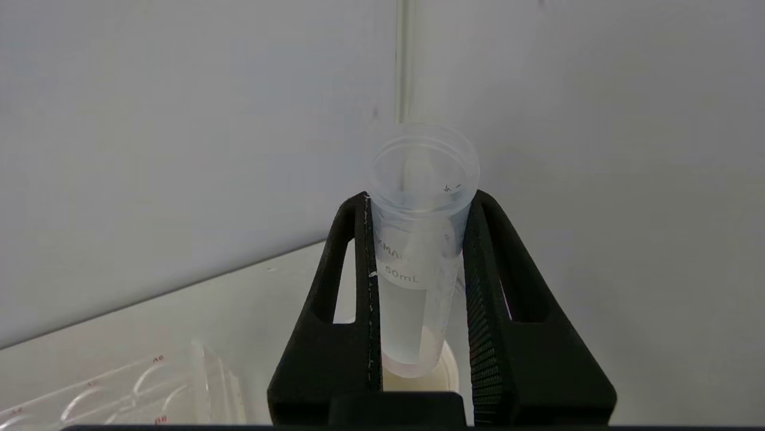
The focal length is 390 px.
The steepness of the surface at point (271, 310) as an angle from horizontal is 0°.
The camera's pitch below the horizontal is 48°.
